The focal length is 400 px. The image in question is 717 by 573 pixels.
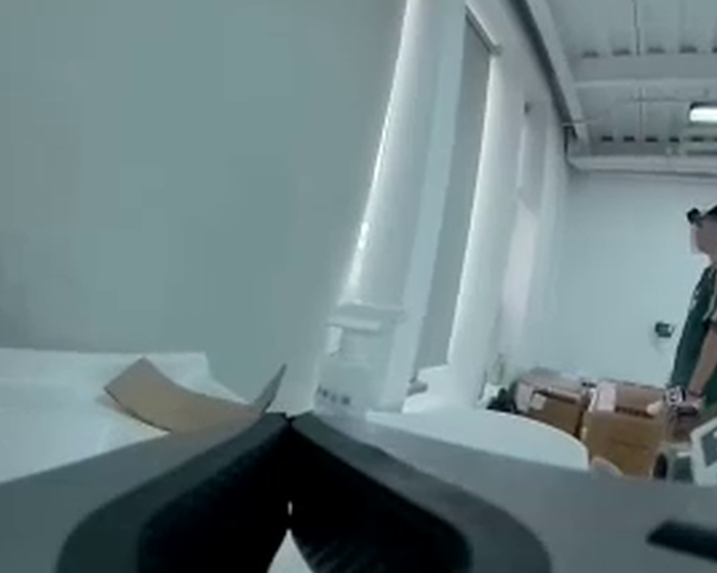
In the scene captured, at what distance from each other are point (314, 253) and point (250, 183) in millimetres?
355

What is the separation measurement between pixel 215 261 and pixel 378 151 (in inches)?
31.88

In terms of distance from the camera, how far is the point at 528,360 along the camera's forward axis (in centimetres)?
336.9

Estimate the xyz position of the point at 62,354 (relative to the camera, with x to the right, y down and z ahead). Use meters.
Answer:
(-0.453, 0.123, 0.531)

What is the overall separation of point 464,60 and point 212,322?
6.265 ft

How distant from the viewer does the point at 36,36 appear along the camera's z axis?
49.4 centimetres

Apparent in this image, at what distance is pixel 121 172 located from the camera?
28.09 inches

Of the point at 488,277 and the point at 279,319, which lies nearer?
the point at 279,319

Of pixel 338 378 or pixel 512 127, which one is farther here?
pixel 512 127

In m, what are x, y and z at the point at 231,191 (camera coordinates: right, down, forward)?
(-0.320, -0.238, 0.961)

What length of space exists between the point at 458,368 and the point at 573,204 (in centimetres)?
231.2

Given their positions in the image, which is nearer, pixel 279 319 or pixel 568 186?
pixel 279 319

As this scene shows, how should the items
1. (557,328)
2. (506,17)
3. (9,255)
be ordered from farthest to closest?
(557,328) → (506,17) → (9,255)

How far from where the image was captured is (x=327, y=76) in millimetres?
1162

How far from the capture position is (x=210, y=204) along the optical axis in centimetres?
91.9

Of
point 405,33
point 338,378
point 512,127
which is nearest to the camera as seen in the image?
point 338,378

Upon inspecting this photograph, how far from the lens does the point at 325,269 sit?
4.422ft

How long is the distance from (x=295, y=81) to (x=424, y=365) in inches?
62.51

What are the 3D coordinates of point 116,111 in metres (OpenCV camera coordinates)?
(-0.485, -0.348, 0.668)

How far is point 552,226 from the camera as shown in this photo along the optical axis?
3.410 metres

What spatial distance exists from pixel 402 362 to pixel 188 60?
1.245m

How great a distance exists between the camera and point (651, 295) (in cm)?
335.6

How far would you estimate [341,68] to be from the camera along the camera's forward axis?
120.5cm
